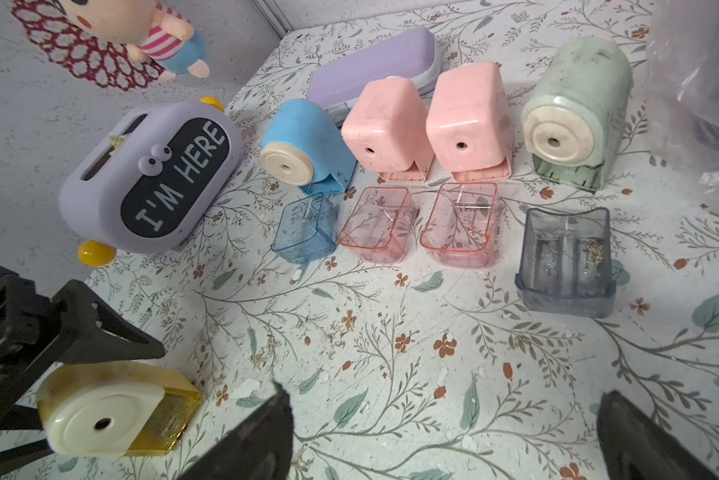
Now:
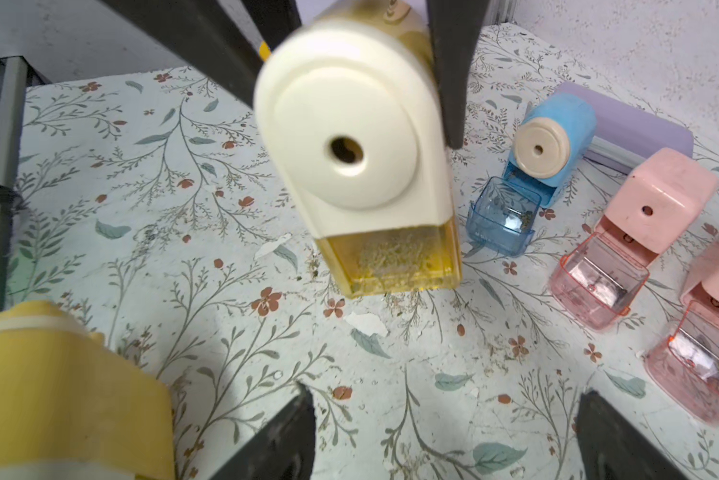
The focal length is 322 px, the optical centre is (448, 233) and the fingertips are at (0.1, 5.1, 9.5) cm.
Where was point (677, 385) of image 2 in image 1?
[464, 254]
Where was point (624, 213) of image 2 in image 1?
[366, 161]
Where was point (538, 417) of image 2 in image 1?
[371, 359]
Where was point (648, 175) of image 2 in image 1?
[348, 127]
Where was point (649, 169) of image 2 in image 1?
[350, 121]
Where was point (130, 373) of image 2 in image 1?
out of view
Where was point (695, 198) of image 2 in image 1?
[383, 117]
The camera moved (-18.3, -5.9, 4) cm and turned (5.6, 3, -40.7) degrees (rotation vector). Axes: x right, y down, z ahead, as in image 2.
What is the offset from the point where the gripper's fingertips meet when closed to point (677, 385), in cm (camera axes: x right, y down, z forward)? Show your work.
In image 1: (464, 254)
Lens distortion: small
Without the rotation = (464, 254) rotated by (-5.6, -3, 40.7) degrees = (420, 283)
Disparity in x = 420 - 677 = -257 px
Pixels from centre = 420 - 448 = -28 px
Depth = (focal length × move right - pixels from centre × move ahead) / disparity = (322 × (-18.3) - (-28) × 4) / (-257) = (-5892.6 - (-112)) / (-257) = -5780.6 / (-257) = 22.5 cm
Right of the camera ≈ 16.1 cm
Down from the camera ≈ 10.0 cm
Offset = (right, down, depth) - fingertips = (16.1, 10.0, 22.5) - (0.1, 5.1, 9.5) = (16.0, 4.9, 13.0) cm
Between the fingers? no
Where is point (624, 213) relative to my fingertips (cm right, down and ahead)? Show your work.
In image 1: (366, 161)
Lens distortion: small
Without the rotation = (366, 161) rotated by (-5.6, -3, 40.7) degrees = (407, 149)
Disparity in x = 407 - 624 = -217 px
Pixels from centre = 407 - 448 = -41 px
Depth = (focal length × move right - pixels from centre × move ahead) / disparity = (322 × (-18.3) - (-41) × 4) / (-217) = (-5892.6 - (-164)) / (-217) = -5728.6 / (-217) = 26.4 cm
Right of the camera ≈ 14.5 cm
Down from the camera ≈ -1.5 cm
Offset = (right, down, depth) - fingertips = (14.5, -1.5, 26.4) - (0.1, 5.1, 9.5) = (14.4, -6.6, 16.9) cm
Between the fingers? no
